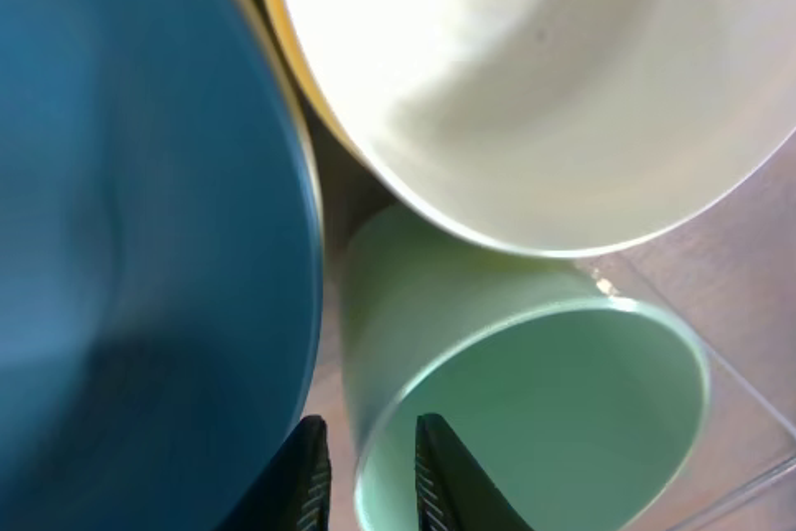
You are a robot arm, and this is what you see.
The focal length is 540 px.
Q1. To center the blue bowl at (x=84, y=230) on the gripper's axis, what sideways and vertical motion is required? Roughly is fine.
A1. Left: 7 centimetres / up: 2 centimetres.

Q2. Ignoring left-right and up-down, how far ahead of the fingers along the approach axis is the blue bowl? Roughly is fine.
A2. 5 centimetres.

Q3. Along the gripper's pointing direction, would the green cup lie beyond a 2 centimetres advance?
A3. Yes.

Q4. Does the green cup appear on the left or right relative to the tool tip?
A4. Right.

